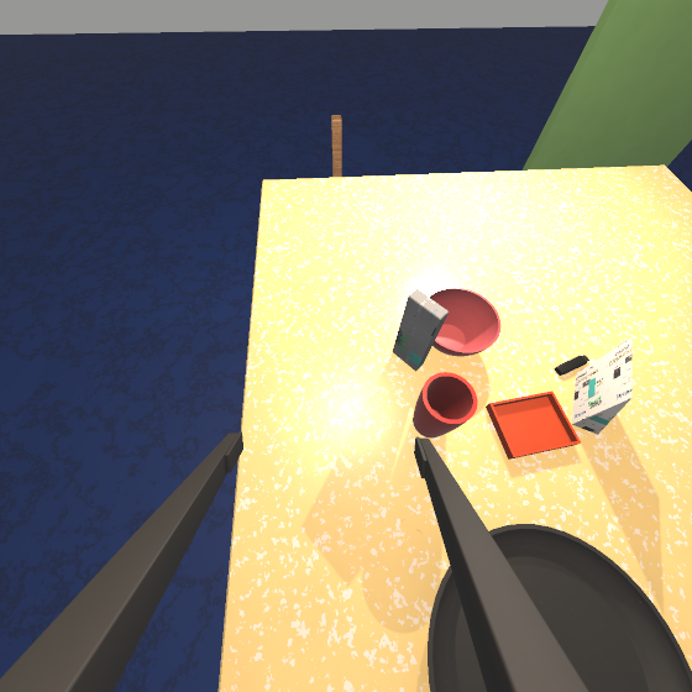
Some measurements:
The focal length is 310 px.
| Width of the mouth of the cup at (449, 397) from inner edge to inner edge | 40 mm |
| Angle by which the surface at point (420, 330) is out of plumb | 0° |
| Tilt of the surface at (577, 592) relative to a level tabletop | 0° |
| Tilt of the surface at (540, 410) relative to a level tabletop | 0° |
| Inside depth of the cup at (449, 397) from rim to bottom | 71 mm |
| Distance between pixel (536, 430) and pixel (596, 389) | 70 mm |
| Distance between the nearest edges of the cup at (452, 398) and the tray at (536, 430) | 47 mm |
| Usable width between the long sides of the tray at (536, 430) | 51 mm |
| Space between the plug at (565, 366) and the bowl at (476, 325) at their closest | 87 mm |
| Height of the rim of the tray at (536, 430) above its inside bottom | 9 mm |
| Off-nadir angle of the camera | 30° |
